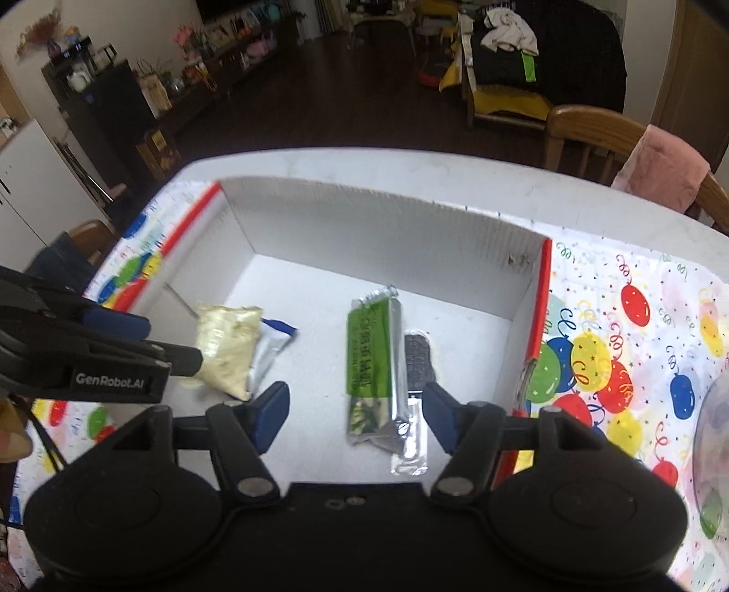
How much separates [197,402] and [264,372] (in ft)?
0.25

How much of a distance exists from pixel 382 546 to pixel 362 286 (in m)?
0.28

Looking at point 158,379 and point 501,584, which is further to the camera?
point 158,379

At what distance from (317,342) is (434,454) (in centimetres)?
13.8

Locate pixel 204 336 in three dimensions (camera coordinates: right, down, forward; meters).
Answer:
(-0.116, 0.020, 0.238)

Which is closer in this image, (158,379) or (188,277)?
(158,379)

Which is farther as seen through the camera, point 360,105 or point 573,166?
point 360,105

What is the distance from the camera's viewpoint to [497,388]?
9.49 inches

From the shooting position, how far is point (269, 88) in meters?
2.43

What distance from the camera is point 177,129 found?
2000 millimetres

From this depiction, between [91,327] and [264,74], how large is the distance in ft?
11.65

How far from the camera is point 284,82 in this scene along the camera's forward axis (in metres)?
2.45

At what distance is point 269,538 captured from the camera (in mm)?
44

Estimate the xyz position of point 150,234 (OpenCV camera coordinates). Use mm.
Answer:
(-306, -113, 426)

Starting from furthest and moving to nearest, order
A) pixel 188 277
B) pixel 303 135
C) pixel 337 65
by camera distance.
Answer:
pixel 337 65, pixel 303 135, pixel 188 277

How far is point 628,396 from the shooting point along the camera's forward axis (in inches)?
8.63

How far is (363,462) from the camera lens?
0.24 m

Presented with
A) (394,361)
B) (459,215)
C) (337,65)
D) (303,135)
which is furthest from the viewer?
(337,65)

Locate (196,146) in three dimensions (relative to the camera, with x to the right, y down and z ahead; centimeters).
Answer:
(-116.6, -118.8, 204.4)

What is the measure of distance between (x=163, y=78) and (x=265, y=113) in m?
1.02

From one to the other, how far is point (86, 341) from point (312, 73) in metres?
3.19

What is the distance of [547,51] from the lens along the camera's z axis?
1.02 m

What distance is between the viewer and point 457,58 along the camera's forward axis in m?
1.40
